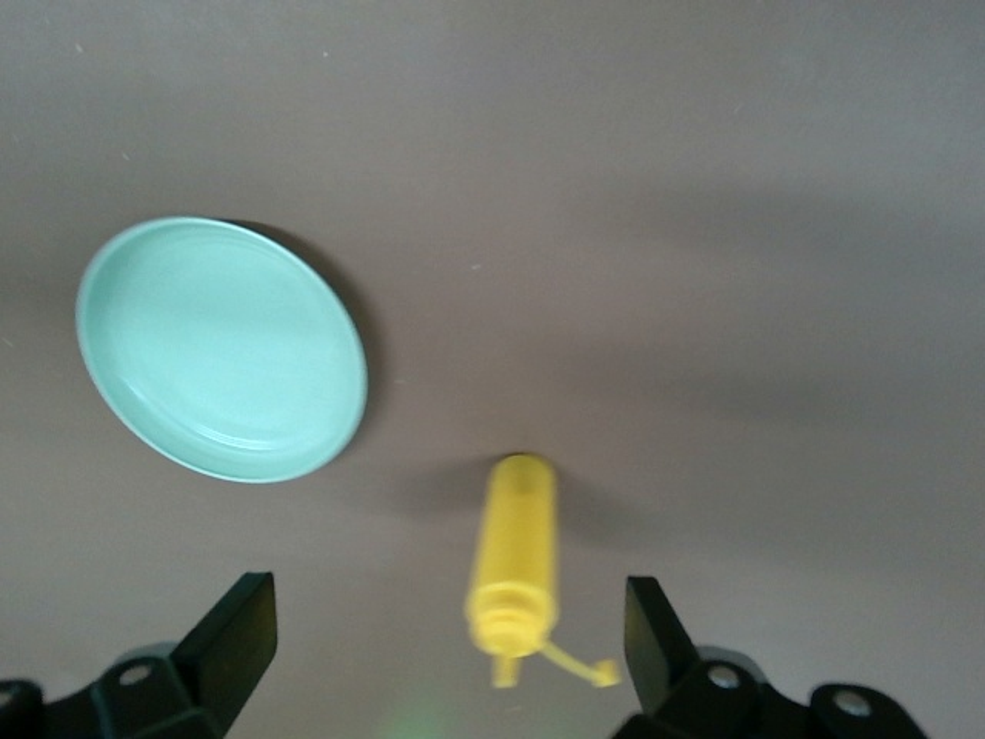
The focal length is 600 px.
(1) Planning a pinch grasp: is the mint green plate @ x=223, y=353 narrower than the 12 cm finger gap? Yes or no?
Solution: no
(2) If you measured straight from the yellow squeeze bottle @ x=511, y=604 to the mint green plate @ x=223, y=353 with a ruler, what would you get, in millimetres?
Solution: 267 mm
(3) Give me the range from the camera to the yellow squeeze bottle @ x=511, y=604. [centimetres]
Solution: 32.3 cm
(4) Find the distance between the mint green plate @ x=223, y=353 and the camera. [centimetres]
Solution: 42.5 cm
